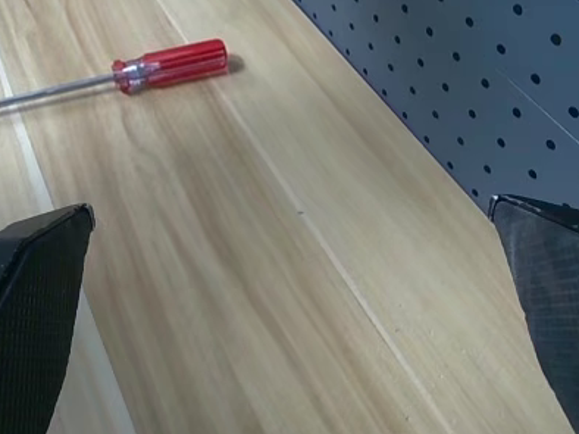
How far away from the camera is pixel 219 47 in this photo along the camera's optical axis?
0.416 m

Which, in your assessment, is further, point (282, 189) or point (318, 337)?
point (282, 189)

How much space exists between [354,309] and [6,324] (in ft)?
0.888

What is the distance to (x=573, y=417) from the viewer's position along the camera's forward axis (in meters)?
0.087

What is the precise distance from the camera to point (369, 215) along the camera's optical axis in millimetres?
361

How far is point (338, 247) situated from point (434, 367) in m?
0.083

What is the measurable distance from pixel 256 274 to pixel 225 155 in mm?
91

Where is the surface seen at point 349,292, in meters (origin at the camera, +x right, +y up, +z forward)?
(0.033, -0.041, 0.332)

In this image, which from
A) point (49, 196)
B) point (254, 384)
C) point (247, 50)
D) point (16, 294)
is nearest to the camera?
point (16, 294)

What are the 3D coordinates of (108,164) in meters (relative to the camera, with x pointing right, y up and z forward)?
(-0.121, 0.035, 0.377)

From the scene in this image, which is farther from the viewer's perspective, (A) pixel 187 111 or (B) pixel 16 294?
(A) pixel 187 111

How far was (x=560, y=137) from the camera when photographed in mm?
282

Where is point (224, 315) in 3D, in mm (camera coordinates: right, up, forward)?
(-36, -54, 321)

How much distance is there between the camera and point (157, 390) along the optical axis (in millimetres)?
298

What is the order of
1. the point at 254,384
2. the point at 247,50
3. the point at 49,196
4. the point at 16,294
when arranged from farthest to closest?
the point at 247,50 → the point at 49,196 → the point at 254,384 → the point at 16,294

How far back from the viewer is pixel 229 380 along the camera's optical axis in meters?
0.303

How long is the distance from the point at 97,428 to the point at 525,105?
265 mm

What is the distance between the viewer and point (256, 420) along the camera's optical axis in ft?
0.960

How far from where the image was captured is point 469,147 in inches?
13.69

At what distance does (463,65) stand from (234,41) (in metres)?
0.196

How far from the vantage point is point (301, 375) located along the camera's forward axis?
1.002ft

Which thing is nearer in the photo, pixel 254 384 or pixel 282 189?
pixel 254 384

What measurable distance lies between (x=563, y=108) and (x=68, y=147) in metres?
0.299
